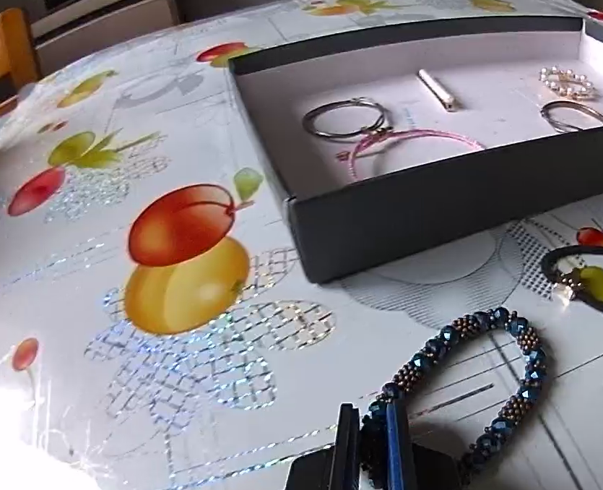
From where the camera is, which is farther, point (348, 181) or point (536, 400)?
point (348, 181)

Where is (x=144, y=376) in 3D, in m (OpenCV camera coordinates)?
(-0.059, 0.046, 0.152)

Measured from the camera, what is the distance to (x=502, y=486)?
10.1cm

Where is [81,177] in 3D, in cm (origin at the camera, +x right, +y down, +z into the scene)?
(-15.3, -5.0, 28.0)

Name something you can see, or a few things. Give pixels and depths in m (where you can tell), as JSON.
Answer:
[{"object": "fruit-print counter", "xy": [202, 411], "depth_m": 0.138}, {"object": "blue-and-bronze beaded bracelet", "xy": [473, 389]}]

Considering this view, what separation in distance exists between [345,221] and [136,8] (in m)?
1.010

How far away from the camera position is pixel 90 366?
0.160 m

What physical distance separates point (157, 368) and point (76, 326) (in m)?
0.054

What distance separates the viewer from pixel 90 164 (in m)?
0.291

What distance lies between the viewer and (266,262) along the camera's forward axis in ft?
0.601

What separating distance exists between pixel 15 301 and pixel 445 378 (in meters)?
0.211

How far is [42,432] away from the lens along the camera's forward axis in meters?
0.141

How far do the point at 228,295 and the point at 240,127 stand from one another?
0.465 ft

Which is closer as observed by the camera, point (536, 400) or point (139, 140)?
point (536, 400)

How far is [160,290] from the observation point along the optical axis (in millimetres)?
183

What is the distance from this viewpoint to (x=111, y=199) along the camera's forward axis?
0.248 m

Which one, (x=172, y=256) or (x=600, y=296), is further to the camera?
(x=172, y=256)

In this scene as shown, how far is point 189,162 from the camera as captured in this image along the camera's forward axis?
258mm
